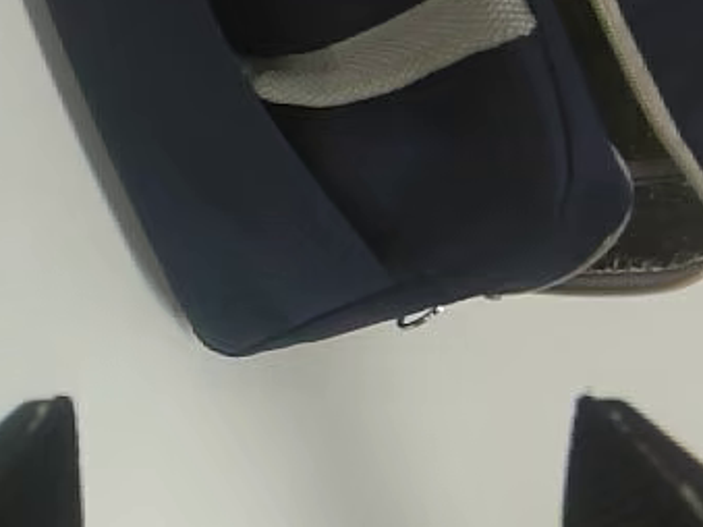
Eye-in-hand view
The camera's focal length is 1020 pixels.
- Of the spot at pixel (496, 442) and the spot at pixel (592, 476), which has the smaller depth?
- The spot at pixel (592, 476).
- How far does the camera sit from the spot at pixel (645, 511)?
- 0.097 m.
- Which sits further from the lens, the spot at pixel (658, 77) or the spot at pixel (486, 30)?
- The spot at pixel (658, 77).
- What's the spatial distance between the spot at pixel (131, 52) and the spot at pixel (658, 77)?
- 0.174 m.
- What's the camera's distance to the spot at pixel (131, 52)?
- 0.347 m.
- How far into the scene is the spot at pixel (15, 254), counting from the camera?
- 0.390 m.
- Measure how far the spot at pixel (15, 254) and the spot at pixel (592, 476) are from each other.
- 0.320 m.
